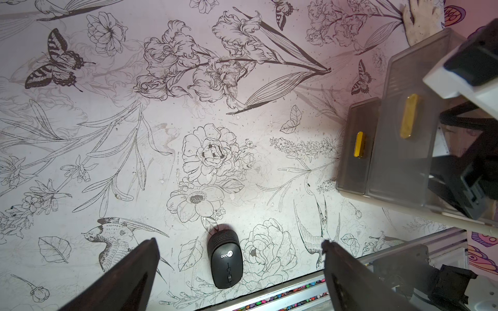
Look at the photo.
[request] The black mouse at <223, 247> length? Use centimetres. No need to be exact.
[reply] 10
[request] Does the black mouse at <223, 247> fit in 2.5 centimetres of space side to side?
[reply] nope
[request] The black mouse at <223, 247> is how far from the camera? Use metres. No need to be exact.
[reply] 0.30
